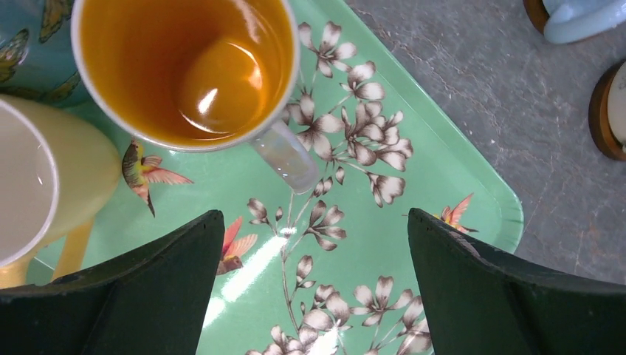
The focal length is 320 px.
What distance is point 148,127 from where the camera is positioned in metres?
0.145

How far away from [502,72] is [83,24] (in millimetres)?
323

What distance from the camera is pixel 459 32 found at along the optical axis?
11.27 inches

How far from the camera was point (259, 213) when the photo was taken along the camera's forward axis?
0.858 ft

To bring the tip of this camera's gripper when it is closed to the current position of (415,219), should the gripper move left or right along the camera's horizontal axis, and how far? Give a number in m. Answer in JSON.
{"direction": "right", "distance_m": 0.044}

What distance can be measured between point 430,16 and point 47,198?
1.107 ft

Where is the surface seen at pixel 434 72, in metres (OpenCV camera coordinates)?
(0.105, -0.096, 0.286)

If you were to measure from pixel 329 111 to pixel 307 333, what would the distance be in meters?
0.195

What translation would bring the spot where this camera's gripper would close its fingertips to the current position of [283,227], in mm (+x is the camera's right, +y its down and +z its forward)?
(-27, 22, 118)

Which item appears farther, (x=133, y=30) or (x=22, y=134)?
(x=22, y=134)

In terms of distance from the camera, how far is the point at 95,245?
0.239 metres

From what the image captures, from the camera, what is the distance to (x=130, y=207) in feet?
0.788

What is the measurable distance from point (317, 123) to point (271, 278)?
0.136 meters

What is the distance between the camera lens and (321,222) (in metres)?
0.274

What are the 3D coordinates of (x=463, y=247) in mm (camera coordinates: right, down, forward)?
(45, 21, 97)

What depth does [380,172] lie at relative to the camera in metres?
0.281

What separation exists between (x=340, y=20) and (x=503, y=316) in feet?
0.799

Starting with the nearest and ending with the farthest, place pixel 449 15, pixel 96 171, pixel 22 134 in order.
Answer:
1. pixel 96 171
2. pixel 22 134
3. pixel 449 15

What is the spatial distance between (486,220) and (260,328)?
0.773 feet

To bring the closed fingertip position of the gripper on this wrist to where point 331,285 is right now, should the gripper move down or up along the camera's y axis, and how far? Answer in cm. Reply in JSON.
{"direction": "down", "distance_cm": 7.6}

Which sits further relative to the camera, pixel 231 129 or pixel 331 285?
pixel 331 285

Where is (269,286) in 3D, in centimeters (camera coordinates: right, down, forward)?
(-4.2, 9.2, 27.1)

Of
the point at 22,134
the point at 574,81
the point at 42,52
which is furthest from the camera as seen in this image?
the point at 574,81

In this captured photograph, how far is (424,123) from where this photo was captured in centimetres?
28.5

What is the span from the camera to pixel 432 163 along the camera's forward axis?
0.954 feet

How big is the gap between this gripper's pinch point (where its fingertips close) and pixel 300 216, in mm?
121
